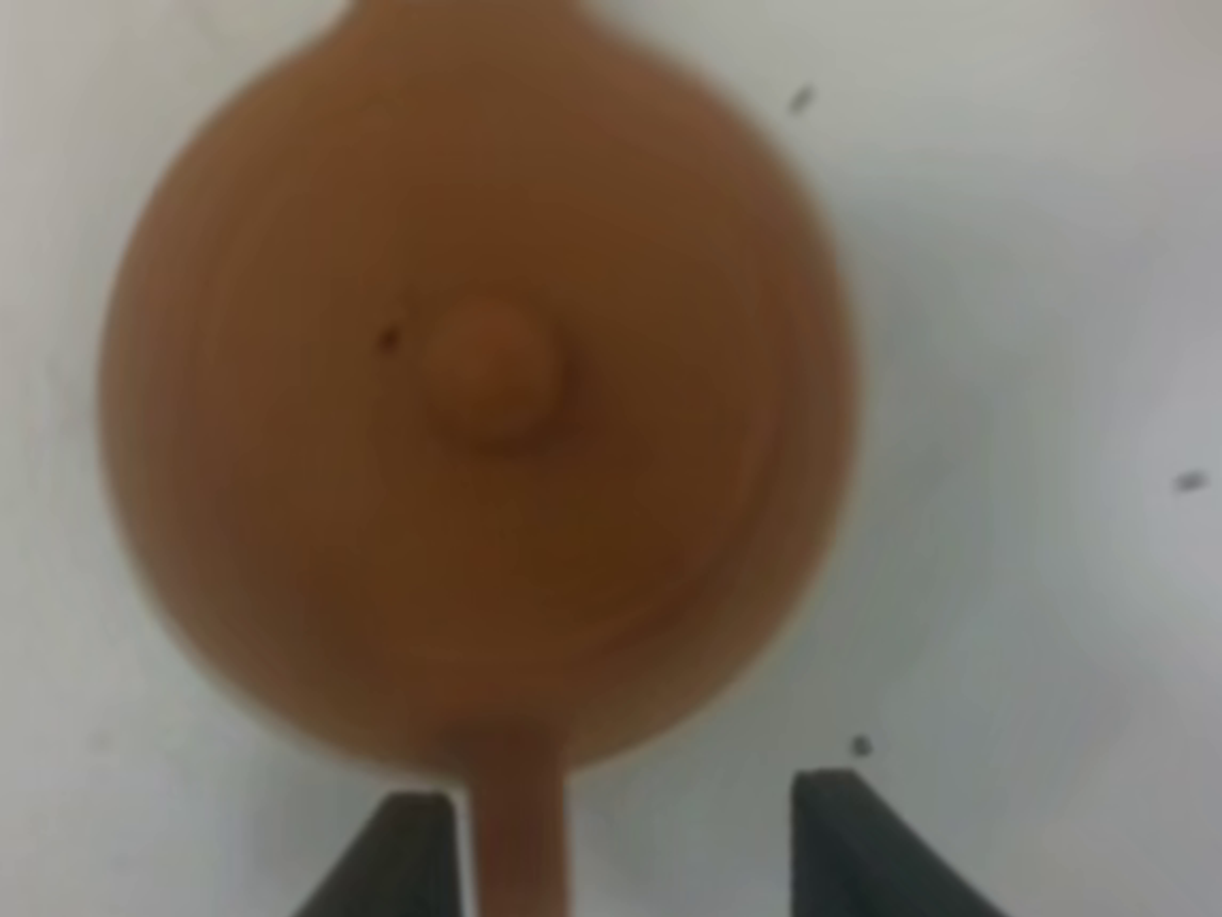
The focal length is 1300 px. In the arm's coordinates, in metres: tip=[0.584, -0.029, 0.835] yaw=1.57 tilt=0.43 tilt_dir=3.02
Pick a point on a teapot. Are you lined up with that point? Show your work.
Teapot: at (480, 419)
Going straight down, the gripper lands at: (540, 729)
Gap right in the image ≈ -0.010 m
Gap up in the image ≈ 0.045 m
Image right, in the arm's axes = (cos(yaw), sin(yaw)) = (cos(1.57), sin(1.57)) = (0.001, 1.000)
Image up, in the arm's axes = (-sin(yaw), cos(yaw)) = (-1.000, 0.001)
Move = gap right × image right + gap up × image up = -0.010 × (0.001, 1.000) + 0.045 × (-1.000, 0.001) = (-0.045, -0.010) m
Target = tip + move = (0.584, -0.029) + (-0.045, -0.010) = (0.539, -0.039) m
Length of the move = √((-0.045)² + (-0.010)²) = 0.046 m
Lined up (within 0.02 m)? 0.046 ≥ 0.02, so no
